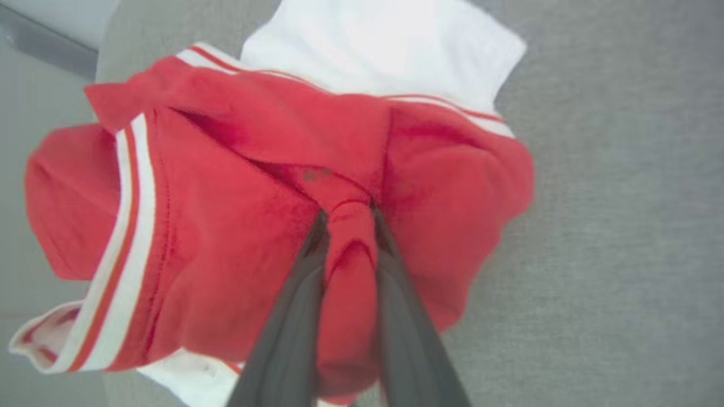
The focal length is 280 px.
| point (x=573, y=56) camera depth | 126 mm |
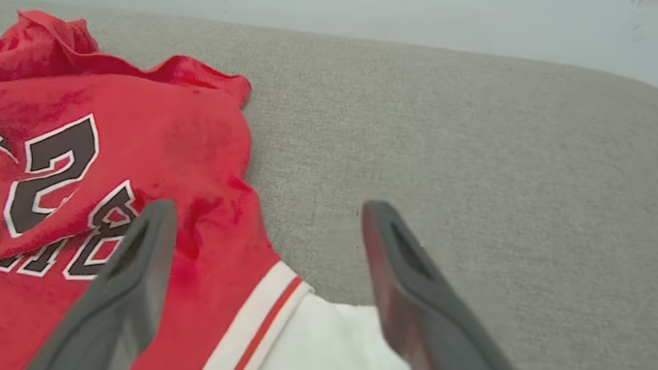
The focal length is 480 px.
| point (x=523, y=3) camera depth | 567 mm |
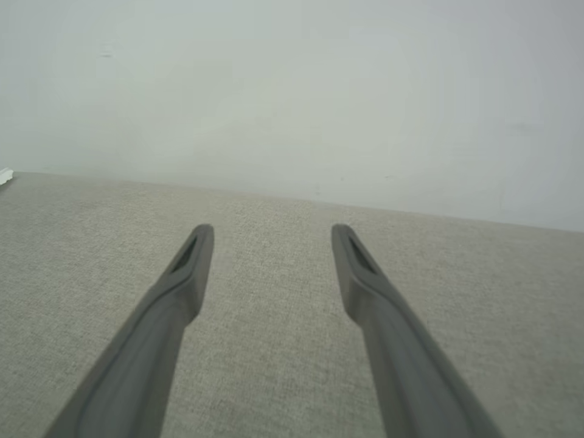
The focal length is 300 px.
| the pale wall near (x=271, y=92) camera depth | 463 mm |
